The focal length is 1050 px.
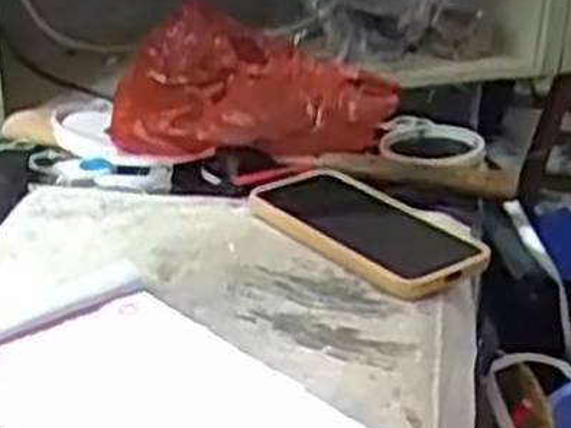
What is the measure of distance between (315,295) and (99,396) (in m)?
0.142

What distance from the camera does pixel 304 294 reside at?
63.2cm

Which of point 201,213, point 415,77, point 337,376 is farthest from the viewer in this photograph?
point 415,77

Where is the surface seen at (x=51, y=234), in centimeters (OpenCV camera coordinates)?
(-15.9, 1.4, 70.5)

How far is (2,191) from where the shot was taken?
836mm

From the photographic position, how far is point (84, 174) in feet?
2.659

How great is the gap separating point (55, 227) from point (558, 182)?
167.3 cm

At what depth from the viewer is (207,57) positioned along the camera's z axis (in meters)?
0.988

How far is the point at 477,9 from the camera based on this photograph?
1.122 meters

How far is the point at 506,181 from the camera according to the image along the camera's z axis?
0.797m

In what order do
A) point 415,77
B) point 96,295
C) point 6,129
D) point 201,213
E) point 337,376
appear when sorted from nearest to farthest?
point 337,376 < point 96,295 < point 201,213 < point 6,129 < point 415,77

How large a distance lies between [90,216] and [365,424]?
0.312 metres

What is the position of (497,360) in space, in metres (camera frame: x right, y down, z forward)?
(0.139, 0.097, 0.694)

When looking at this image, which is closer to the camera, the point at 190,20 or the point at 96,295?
the point at 96,295

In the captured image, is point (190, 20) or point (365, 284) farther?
point (190, 20)

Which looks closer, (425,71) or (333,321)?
(333,321)

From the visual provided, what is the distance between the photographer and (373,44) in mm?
1059

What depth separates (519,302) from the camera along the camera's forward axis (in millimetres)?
826

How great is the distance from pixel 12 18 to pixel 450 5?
46.9 centimetres

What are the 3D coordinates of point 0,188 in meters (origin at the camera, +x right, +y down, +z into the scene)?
(-0.232, -0.021, 0.843)

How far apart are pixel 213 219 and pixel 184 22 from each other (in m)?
0.338

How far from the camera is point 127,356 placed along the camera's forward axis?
589 mm

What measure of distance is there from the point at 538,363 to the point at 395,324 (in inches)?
6.55
